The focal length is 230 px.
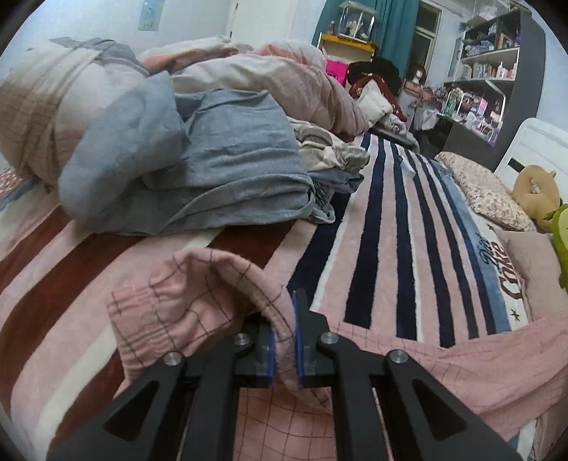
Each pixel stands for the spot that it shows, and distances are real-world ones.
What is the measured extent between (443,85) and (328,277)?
297.6cm

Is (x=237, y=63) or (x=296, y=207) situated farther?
(x=237, y=63)

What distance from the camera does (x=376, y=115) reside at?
58.15 inches

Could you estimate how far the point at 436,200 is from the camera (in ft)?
1.85

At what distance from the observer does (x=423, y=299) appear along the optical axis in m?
0.26

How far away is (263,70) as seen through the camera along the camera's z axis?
42.5cm

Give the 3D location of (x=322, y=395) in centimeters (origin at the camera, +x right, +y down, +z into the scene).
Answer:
(2.2, 9.5, 10.3)

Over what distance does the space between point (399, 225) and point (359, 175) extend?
0.13m

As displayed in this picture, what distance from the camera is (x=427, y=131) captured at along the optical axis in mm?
1378

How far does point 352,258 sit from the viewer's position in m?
0.30

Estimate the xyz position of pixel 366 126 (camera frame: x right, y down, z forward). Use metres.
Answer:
(0.369, -0.469, 0.882)

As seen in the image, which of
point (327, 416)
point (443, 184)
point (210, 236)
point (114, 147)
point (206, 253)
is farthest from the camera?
point (443, 184)

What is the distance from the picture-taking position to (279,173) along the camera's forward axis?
0.26 metres

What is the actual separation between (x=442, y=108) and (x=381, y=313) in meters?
2.58

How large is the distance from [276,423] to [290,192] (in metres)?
0.24

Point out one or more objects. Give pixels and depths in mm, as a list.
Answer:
- striped bed blanket [396,228]: 395 mm

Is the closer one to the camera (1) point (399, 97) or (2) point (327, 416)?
(2) point (327, 416)

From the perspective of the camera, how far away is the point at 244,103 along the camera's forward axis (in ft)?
1.00
